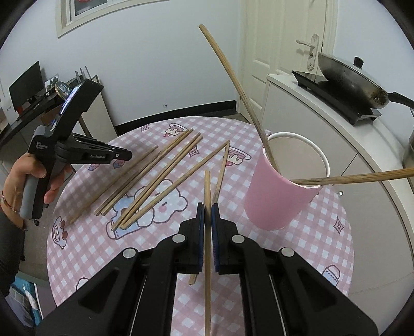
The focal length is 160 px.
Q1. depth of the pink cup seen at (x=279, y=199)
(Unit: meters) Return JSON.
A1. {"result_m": 0.145}

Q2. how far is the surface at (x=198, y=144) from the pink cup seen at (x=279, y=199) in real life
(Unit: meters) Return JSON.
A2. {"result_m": 0.211}

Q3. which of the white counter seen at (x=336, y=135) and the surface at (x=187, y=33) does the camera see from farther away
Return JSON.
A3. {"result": "surface at (x=187, y=33)"}

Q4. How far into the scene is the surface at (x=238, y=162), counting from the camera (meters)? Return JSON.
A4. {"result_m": 0.286}

